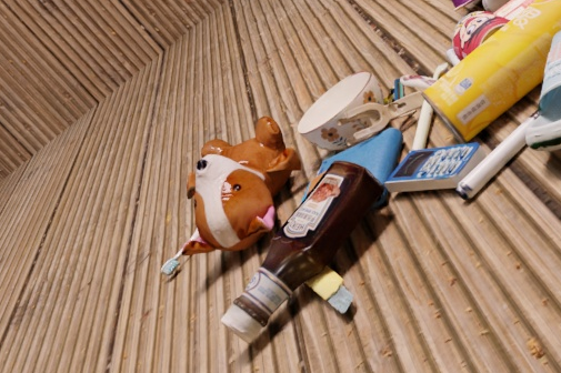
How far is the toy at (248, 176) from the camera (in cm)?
121.4
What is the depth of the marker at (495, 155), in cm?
93.1
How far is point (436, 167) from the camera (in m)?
0.981
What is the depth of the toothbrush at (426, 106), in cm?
114.4
